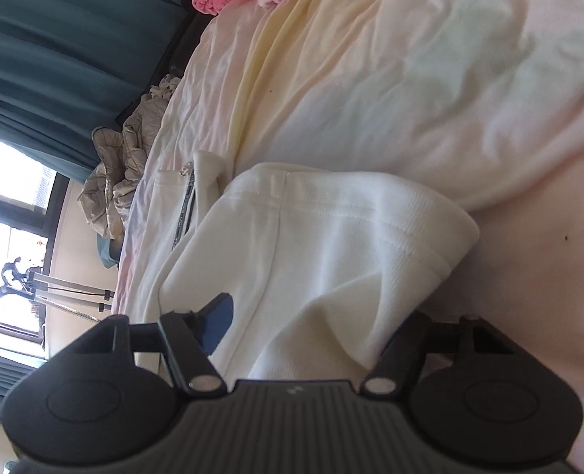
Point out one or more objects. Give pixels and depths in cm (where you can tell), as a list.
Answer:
- crumpled beige garment [121,150]: 101.9 cm
- teal curtains [61,51]

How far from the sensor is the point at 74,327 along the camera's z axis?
1.38 meters

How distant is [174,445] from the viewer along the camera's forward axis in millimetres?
39

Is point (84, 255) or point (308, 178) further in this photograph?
point (84, 255)

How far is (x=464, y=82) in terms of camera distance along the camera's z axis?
12.4 centimetres

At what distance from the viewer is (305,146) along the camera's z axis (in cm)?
21.5

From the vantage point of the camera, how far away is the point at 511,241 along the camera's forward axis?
0.320 ft

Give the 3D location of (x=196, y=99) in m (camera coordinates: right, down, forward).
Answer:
(-0.158, -0.226, 0.434)

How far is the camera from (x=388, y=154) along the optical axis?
0.16 meters

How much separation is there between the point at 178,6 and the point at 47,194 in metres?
1.35

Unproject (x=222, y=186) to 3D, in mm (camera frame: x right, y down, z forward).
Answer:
(-66, -48, 277)

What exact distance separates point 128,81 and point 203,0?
1.03m

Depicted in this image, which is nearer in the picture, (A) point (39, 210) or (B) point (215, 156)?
(B) point (215, 156)

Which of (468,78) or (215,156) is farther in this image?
(215,156)

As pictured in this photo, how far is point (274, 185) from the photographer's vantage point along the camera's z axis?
186 millimetres

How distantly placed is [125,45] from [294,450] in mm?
1800

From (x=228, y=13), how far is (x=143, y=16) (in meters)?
1.32

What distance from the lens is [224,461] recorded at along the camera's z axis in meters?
0.04
